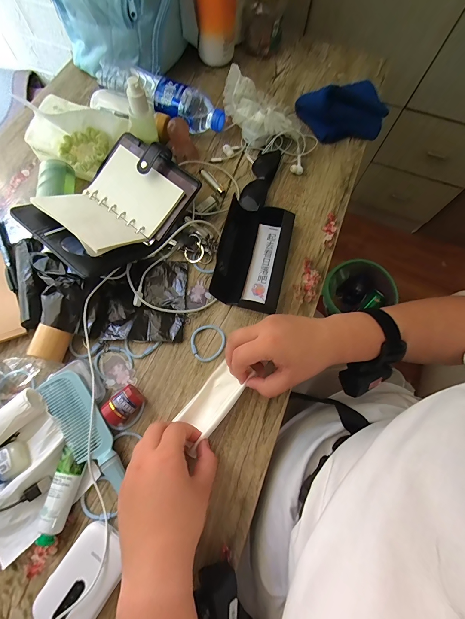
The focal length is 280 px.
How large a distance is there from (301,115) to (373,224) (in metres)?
0.97

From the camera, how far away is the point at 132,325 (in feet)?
1.25

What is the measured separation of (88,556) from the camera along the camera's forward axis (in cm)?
28.7

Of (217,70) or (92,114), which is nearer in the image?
(92,114)

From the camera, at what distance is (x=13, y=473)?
305 millimetres

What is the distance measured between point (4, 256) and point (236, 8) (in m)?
0.62

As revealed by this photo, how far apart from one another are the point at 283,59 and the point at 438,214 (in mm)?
934

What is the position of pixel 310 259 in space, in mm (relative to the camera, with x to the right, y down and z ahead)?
(120, -77, 432)

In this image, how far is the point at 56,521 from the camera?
29.5 centimetres

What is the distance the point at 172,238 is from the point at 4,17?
30.71 inches

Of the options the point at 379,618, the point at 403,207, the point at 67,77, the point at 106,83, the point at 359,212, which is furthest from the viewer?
the point at 359,212

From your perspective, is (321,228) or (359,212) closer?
(321,228)

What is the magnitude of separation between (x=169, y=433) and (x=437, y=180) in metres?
1.22

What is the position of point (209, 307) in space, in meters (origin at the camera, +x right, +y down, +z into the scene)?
(-0.032, -0.003, 0.402)

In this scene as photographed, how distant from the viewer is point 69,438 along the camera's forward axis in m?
0.32

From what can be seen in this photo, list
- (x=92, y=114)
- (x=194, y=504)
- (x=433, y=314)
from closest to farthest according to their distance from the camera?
(x=194, y=504) → (x=433, y=314) → (x=92, y=114)

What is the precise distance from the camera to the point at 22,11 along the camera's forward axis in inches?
25.64

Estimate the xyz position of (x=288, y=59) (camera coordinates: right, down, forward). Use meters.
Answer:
(0.115, -0.519, 0.585)

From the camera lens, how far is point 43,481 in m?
0.32

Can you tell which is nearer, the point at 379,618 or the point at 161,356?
the point at 379,618

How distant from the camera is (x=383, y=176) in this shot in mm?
1098

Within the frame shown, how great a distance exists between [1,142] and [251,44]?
0.52m

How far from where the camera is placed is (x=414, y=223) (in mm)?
1239
